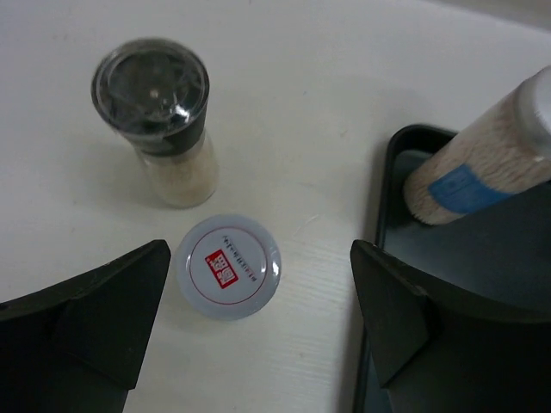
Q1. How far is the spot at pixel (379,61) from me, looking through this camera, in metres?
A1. About 0.366 metres

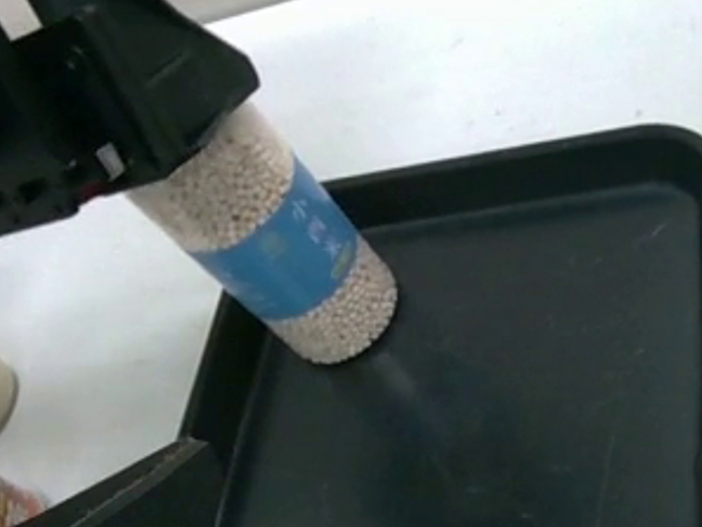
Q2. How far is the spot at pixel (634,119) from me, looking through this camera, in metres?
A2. About 0.431 metres

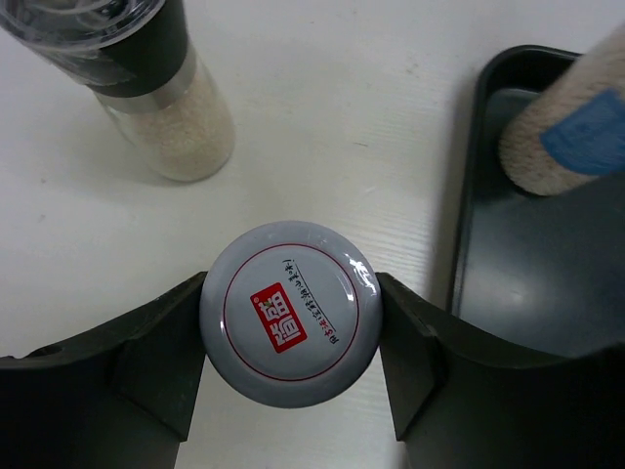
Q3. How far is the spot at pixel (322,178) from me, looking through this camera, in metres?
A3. About 0.247 metres

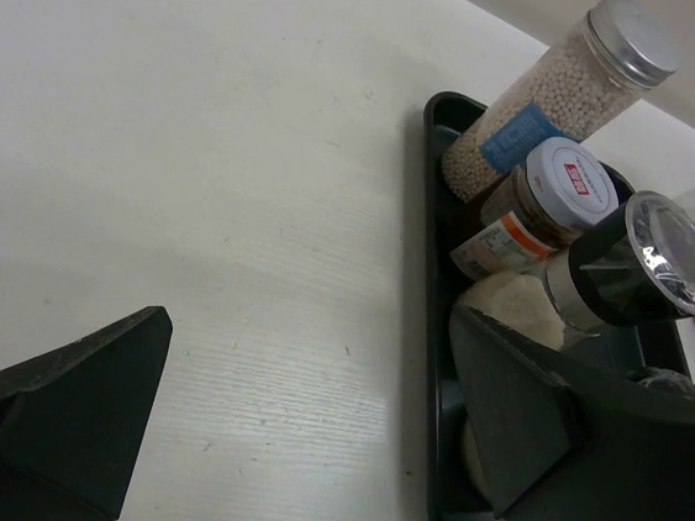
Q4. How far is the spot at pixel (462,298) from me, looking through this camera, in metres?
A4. About 0.316 metres

